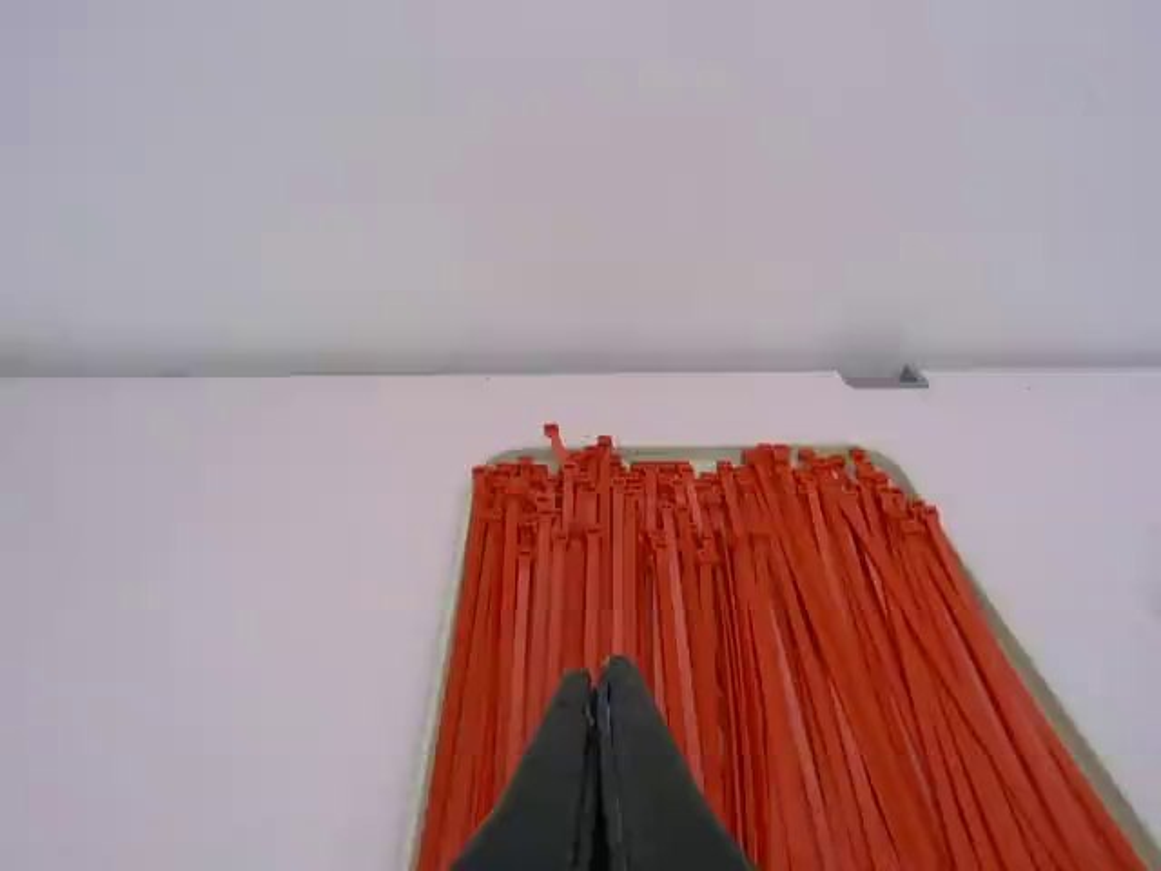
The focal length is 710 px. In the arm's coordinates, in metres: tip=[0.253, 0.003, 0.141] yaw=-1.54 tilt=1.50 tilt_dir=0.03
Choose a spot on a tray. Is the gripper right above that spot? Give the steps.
Tray: pixel (1034, 683)
Spot straight below the gripper: below the picture
Offset right in the picture ≈ 0.194 m
Offset up in the picture ≈ 0.151 m
Picture right, in the arm's axes = (cos(yaw), sin(yaw)) = (cos(-1.54), sin(-1.54)) = (0.031, -1.000)
Picture up, in the arm's axes = (-sin(yaw), cos(yaw)) = (1.000, 0.031)
Move = offset right * picture right + offset up * picture up = 0.194 * (0.031, -1.000) + 0.151 * (1.000, 0.031) = (0.157, -0.189) m
Target = tip + move = (0.253, 0.003) + (0.157, -0.189) = (0.410, -0.186) m
Length of the move = sqrt(0.157^2 + (-0.189)^2) = 0.246 m
Lined up (within 0.02 m)? 0.246 >= 0.02, so no
